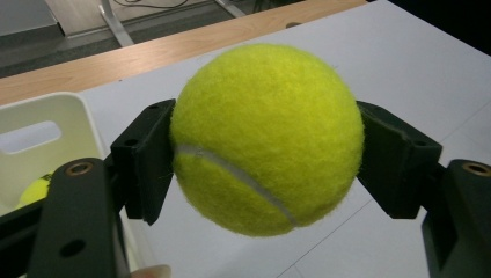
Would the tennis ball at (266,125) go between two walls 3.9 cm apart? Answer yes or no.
no
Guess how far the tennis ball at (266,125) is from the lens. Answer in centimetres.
7.2 cm
